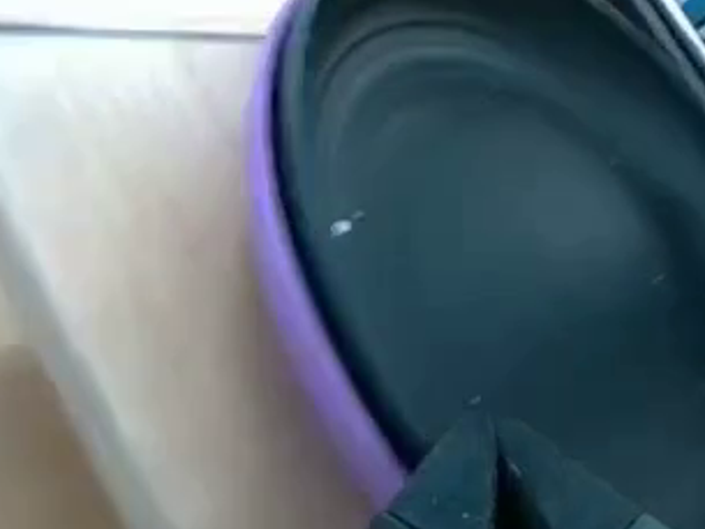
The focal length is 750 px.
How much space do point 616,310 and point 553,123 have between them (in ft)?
0.190

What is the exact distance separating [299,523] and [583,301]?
9.6 cm

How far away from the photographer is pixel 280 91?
0.144 m

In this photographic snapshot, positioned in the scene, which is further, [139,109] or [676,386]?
[676,386]

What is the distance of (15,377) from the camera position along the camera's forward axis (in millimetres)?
163

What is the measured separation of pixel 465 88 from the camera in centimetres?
19.9

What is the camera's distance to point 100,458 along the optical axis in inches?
4.86

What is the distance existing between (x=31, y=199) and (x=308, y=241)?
4.8 centimetres

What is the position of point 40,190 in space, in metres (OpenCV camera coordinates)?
(-0.053, -0.012, 0.135)

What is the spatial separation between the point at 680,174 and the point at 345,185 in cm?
12.2

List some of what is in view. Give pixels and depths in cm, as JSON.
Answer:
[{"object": "purple plate", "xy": [303, 317], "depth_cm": 12.4}]

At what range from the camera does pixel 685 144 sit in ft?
0.744

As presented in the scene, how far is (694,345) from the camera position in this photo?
198mm

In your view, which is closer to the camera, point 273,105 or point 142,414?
point 142,414

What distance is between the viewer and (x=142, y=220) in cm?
14.5

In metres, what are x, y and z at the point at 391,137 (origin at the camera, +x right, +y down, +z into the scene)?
(0.010, -0.029, 0.176)

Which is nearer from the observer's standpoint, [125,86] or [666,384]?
[125,86]

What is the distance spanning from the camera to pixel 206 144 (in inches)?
6.50
